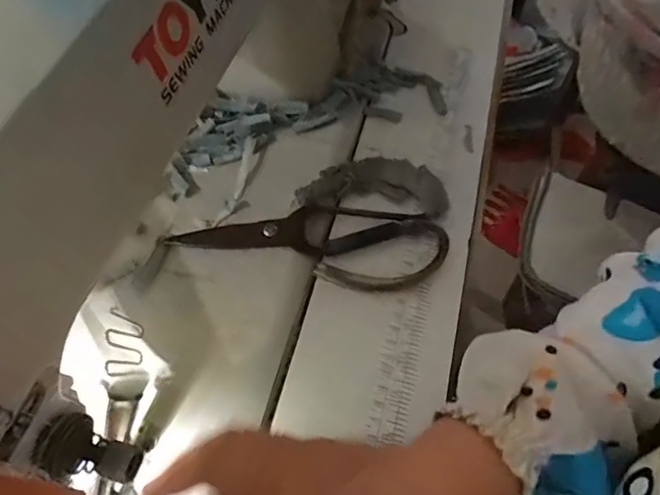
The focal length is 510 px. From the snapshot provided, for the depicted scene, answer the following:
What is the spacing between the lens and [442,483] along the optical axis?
232 millimetres

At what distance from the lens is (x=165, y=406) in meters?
0.317

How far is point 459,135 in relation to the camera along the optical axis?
16.80 inches

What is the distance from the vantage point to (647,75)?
0.564 meters

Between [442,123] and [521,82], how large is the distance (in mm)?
833

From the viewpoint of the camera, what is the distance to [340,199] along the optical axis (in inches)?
15.05

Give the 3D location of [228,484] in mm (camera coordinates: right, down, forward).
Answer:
(-46, 108, 235)

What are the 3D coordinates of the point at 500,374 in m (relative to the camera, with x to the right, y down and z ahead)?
(0.091, 0.068, 0.272)

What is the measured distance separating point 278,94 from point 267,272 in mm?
156

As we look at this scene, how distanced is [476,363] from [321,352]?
9.7 cm

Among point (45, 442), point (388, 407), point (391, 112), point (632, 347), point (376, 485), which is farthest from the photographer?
point (391, 112)

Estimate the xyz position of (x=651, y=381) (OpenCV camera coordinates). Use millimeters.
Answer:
(163, 68, 260)

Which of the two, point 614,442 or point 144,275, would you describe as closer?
point 614,442

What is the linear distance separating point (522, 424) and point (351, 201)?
19.7 cm

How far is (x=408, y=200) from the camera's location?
0.383m

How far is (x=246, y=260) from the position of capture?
36.1 centimetres

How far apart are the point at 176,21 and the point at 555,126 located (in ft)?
3.661

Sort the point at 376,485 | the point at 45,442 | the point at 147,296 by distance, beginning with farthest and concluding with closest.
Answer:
the point at 147,296 → the point at 376,485 → the point at 45,442

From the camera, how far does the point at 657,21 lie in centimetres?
51.3

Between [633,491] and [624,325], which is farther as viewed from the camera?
[624,325]

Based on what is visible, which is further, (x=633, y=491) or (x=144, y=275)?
(x=144, y=275)

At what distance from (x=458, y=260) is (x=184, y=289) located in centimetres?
19.2

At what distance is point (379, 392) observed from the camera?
315 mm
